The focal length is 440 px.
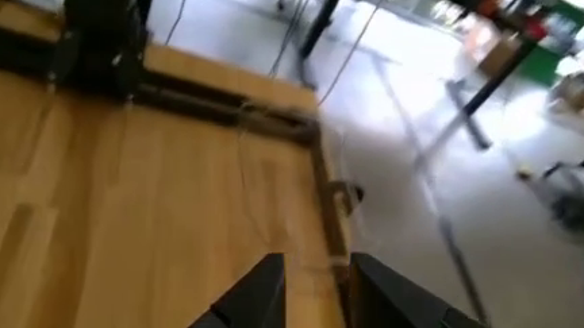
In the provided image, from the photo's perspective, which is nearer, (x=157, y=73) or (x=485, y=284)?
(x=157, y=73)

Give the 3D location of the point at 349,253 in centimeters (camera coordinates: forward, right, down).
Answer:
(63.6, 8.4, 13.1)

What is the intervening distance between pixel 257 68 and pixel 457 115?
1.654 m

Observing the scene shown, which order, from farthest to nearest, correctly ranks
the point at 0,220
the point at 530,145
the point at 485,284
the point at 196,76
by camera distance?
the point at 530,145
the point at 485,284
the point at 196,76
the point at 0,220

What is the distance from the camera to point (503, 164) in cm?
310.2

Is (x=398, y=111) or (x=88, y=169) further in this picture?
(x=398, y=111)

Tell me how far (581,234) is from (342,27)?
2.226 metres

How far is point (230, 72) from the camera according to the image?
2.719 feet

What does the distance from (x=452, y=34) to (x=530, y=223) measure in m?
2.116

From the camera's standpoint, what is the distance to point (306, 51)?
281.9cm

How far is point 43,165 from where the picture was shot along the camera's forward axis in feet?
1.752

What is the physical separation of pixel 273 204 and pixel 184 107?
0.217 m

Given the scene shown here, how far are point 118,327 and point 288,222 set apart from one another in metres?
0.283

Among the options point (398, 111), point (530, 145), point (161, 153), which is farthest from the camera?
point (530, 145)

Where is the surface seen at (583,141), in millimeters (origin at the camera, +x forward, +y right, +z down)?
(3986, 2611, -201)

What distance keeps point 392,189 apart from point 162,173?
1865 mm

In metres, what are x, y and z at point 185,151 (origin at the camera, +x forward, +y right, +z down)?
(0.654, -0.159, -0.017)

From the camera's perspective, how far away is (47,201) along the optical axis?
19.74 inches

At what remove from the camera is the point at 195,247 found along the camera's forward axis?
0.546 metres

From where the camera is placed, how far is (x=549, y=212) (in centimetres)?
289.4

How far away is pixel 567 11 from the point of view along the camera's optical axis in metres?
3.617

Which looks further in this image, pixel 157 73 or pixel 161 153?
pixel 157 73

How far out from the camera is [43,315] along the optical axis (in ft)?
1.363
